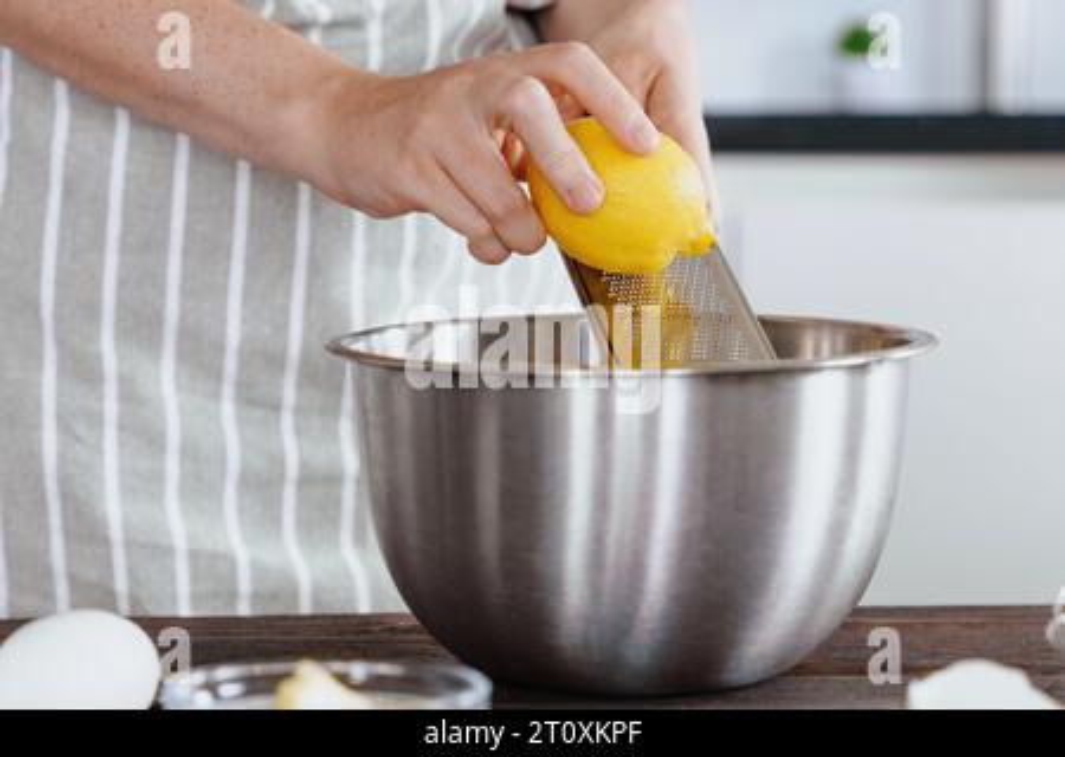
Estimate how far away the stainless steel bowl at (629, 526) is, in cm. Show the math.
Endpoints: (328, 344), (922, 352)
True span ≈ 20.8 cm
Span in pixels = sqrt((922 - 328)^2 + (352 - 344)^2) = 594 px
Focal length ≈ 2660 px
Distance = focal length * true span / span in pixels = 2660 * 20.8 / 594 = 93.1 cm
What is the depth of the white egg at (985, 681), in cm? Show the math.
Endpoints: (906, 705), (1064, 705)
True span ≈ 5.1 cm
Span in pixels = 1064 - 906 = 158 px
Distance = focal length * true span / span in pixels = 2660 * 5.1 / 158 = 85.9 cm
